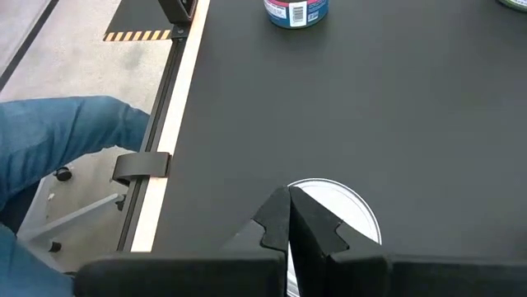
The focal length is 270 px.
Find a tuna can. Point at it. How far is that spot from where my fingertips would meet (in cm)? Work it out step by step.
Where the fingertips would meet: at (289, 195), depth ≈ 10.9 cm
Tuna can: at (293, 13), depth ≈ 30.3 cm
Forward = object depth - fingertip depth = 30.3 - 10.9 = 19.4 cm
Right of the fingertips ≈ 2.4 cm
Down from the fingertips ≈ -17.4 cm
Distance = √(forward² + right² + down²) = √(19.4² + 2.4² + (-17.4)²) = 26.2 cm
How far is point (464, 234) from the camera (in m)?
0.207
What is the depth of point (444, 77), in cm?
26.9
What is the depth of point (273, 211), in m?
0.081
